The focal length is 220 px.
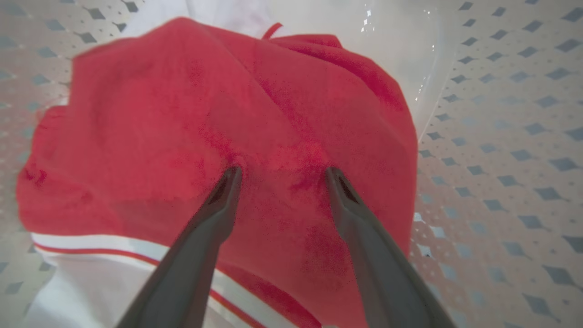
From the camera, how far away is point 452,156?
11.1 cm

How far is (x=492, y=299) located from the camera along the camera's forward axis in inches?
2.95

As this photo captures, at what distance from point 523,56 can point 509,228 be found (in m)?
0.075

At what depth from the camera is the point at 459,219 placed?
0.097m

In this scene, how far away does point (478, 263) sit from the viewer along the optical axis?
0.275 ft

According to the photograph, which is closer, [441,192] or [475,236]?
[475,236]

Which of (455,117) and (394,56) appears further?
(394,56)

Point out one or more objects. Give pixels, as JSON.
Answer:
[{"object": "red clothing", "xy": [182, 114]}]

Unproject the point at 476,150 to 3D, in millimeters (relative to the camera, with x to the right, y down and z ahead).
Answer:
(86, -3, 101)

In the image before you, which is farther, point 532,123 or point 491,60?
point 491,60

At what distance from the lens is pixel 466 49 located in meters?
0.120

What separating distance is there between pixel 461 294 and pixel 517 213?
38 millimetres

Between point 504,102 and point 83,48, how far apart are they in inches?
8.17

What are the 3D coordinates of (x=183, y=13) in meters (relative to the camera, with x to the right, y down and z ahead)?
(-0.065, -0.087, 0.130)

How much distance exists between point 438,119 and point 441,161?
0.090ft

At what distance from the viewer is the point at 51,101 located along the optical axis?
109mm

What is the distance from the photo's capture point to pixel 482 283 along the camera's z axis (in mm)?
80

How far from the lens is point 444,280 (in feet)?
0.301
